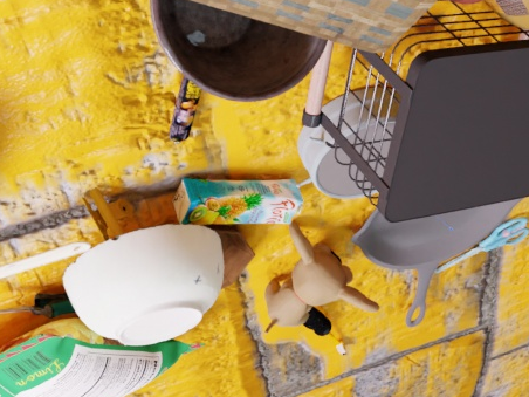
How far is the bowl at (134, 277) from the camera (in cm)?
102.5
